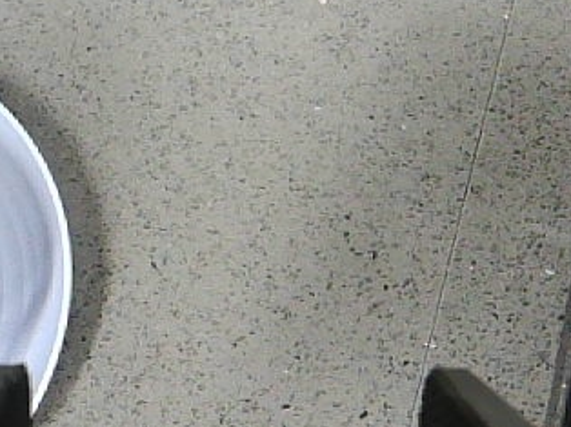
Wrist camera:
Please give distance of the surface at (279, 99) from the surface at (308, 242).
It comes to 73 millimeters.
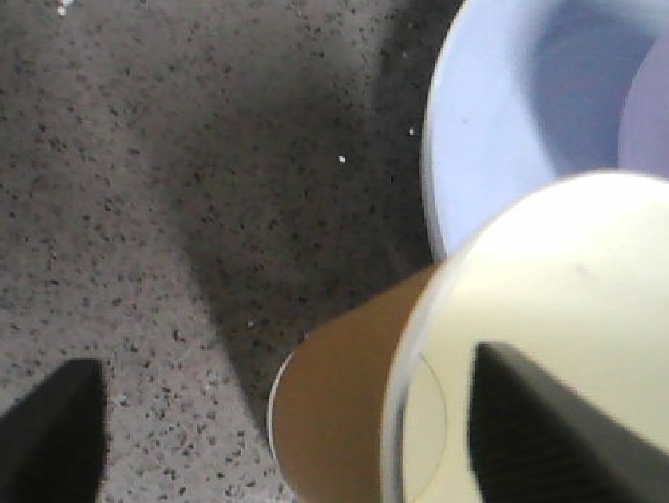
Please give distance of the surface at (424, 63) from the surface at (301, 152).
It comes to 61 millimeters.
